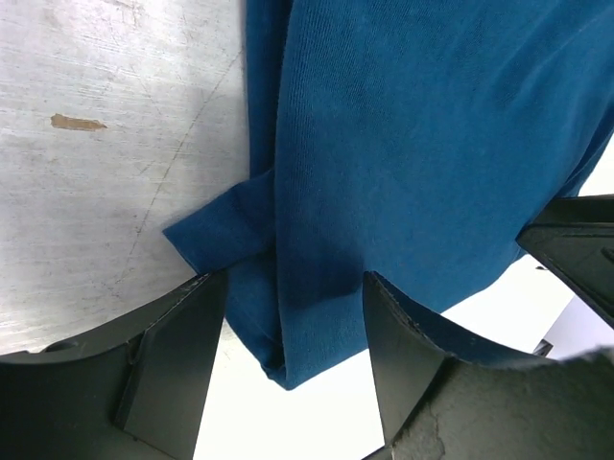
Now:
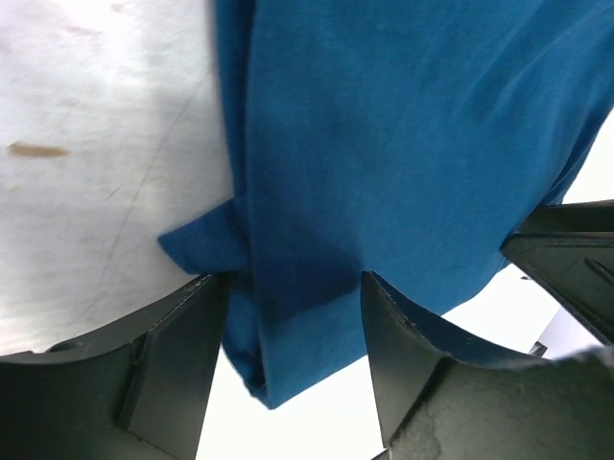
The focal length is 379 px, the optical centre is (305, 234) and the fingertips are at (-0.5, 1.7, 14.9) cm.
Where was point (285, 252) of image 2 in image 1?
[308, 231]
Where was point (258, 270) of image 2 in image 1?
[281, 250]
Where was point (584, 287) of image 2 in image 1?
[600, 276]
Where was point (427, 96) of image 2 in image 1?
[452, 83]
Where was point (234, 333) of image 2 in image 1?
[249, 321]
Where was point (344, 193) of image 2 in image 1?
[367, 178]
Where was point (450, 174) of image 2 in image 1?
[470, 163]
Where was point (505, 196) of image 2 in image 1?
[523, 186]
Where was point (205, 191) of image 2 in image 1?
[232, 170]
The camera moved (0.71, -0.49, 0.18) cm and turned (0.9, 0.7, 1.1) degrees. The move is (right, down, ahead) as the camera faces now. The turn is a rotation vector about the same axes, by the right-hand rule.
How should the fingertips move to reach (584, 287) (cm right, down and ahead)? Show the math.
Match in image 1: (600, 276)
Lens distortion: small
Without the rotation = (600, 276) rotated by (-0.9, -0.7, -1.1) degrees = (594, 276)
Disparity in y = 276 − 287 = -11 px
Pixels from centre = 276 − 234 = 42 px
Depth = (focal length × move down − pixels from centre × move ahead) ÷ disparity = (379 × (-0.49) − 42 × 0.18) ÷ (-11) = (-185.71 − 7.56) ÷ (-11) = -193.27 ÷ (-11) = 17.6 cm
Right of the camera ≈ 13.2 cm
Down from the camera ≈ 2.5 cm
From the fingertips = (right, down, depth) − fingertips = (13.2, 2.5, 17.6) − (-0.5, 1.7, 14.9) = (13.7, 0.8, 2.7) cm
If I closed now, would that point be between the fingertips? no
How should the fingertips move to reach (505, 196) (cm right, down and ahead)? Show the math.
Match in image 1: (523, 186)
Lens distortion: small, but the shift is too small to rely on once the turn is undone
Depth by eye ≈ 19.0 cm
Right of the camera = (x − centre x) × depth ÷ focal length = (505 − 305) × 19.0 ÷ 379 = 10.0 cm
Down from the camera = (y − centre y) × depth ÷ focal length = (196 − 234) × 19.0 ÷ 379 = -1.9 cm
From the fingertips = (right, down, depth) − fingertips = (10.0, -1.9, 19.0) − (-0.5, 1.7, 14.9) = (10.5, -3.6, 4.1) cm
If I closed now, would that point be between the fingertips? no
